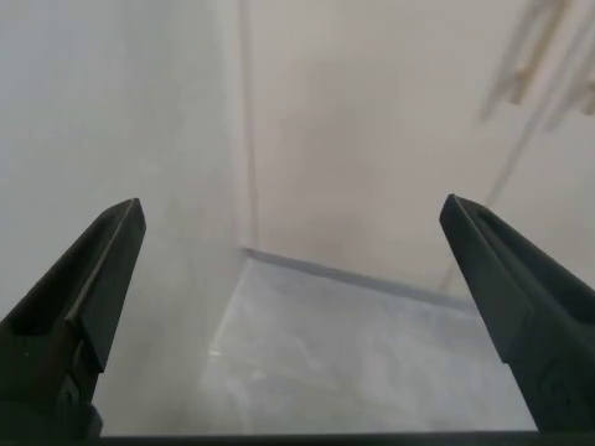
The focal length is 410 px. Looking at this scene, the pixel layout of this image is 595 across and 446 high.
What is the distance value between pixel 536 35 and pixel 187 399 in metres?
0.766

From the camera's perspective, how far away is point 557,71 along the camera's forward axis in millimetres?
482

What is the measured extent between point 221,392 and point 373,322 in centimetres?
35.2

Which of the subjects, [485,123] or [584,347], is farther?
[485,123]

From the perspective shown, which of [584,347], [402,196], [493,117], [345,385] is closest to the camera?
[584,347]

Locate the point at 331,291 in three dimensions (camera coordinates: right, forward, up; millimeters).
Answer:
(76, 937, -157)

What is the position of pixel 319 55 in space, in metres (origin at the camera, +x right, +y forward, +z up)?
(0.027, 0.535, 0.220)

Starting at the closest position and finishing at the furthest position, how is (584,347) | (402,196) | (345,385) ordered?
(584,347), (402,196), (345,385)

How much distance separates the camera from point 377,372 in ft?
2.707

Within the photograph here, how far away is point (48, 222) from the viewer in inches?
13.64

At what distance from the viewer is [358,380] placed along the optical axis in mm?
812

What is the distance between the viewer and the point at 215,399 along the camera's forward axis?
76.8 cm

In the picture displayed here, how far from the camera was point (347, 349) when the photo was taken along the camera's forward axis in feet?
2.795

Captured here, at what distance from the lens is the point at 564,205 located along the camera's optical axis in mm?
606

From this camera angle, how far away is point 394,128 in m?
0.582

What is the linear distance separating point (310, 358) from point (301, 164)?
0.410 m

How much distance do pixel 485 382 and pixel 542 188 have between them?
0.431 metres

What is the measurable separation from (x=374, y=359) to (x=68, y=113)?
0.722 m

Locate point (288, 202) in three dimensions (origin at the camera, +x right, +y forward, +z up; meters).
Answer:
(-0.019, 0.748, 0.038)

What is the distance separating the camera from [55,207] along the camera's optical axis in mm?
351

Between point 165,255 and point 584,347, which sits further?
point 165,255

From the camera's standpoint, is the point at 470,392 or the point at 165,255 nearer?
the point at 165,255

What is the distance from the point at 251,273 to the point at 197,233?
0.327 meters
